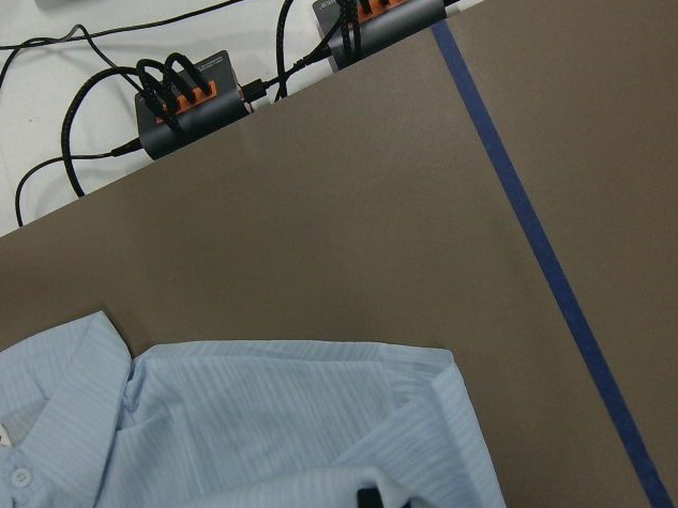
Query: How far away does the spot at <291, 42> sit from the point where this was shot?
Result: 0.430 meters
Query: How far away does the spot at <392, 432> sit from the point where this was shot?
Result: 0.279 meters
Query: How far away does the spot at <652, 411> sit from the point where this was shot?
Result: 0.259 meters
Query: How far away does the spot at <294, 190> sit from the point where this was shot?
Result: 0.310 meters
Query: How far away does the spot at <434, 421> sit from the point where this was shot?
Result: 0.271 meters
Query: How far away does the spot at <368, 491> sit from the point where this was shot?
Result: 0.165 meters
